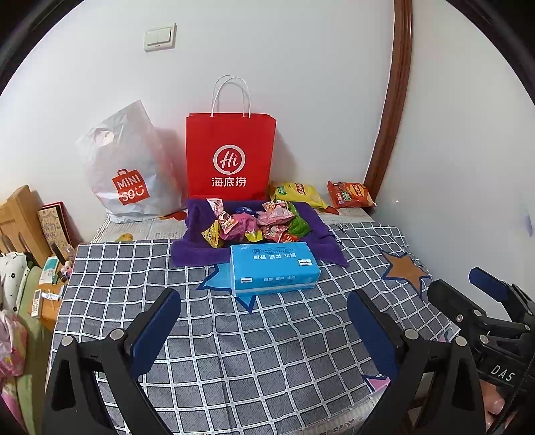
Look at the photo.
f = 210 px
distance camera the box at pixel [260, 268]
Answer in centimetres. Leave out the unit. 34.6
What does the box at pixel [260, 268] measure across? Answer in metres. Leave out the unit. 0.093
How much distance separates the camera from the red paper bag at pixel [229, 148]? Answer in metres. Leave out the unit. 0.492
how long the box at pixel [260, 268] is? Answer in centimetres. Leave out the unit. 15.6
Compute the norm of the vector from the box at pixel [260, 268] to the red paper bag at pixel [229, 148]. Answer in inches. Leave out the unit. 12.7
